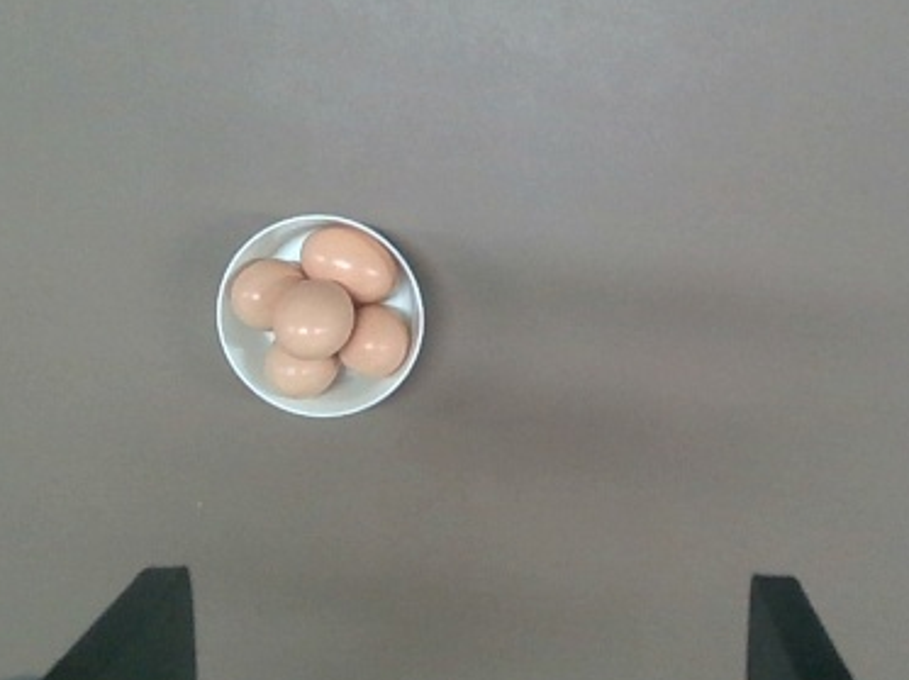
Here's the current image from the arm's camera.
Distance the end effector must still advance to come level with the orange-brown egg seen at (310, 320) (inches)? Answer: Approximately 14.2 inches
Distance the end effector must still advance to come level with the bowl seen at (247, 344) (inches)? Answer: Approximately 15.3 inches
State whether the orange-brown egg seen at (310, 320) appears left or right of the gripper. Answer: Left
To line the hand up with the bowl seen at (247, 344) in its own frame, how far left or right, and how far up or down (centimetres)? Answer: Left: 15.9 centimetres / down: 4.0 centimetres
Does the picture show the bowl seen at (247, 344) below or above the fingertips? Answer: Above
